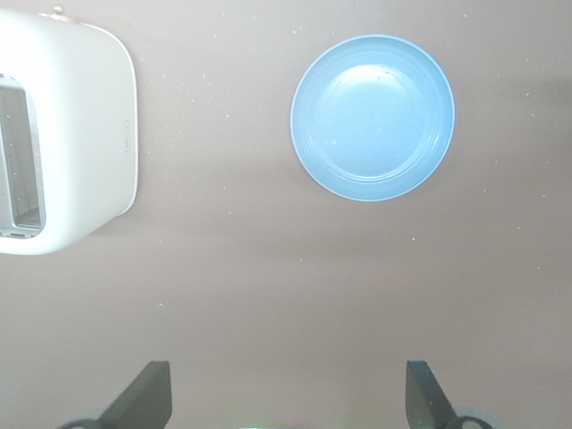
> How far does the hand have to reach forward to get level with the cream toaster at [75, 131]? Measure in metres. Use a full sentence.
The along-axis distance from the fingertips to the cream toaster at [75, 131] works out to 0.210 metres.
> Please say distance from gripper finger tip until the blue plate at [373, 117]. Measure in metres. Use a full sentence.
The Euclidean distance from the gripper fingertips to the blue plate at [373, 117] is 0.391 metres.
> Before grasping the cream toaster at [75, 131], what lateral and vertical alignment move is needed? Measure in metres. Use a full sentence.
Centering the claw on the cream toaster at [75, 131] means moving it 0.210 metres left and 0.123 metres up.
